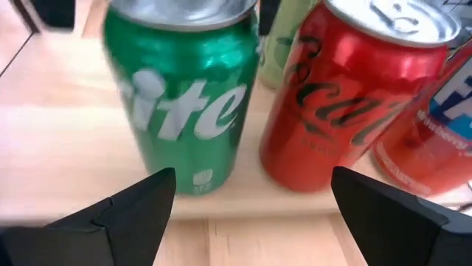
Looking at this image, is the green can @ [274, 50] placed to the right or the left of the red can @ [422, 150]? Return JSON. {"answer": "left"}
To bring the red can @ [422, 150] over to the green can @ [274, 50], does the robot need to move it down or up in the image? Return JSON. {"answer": "up"}
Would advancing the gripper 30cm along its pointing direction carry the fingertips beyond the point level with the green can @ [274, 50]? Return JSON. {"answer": true}
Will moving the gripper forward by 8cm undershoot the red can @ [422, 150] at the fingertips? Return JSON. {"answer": false}
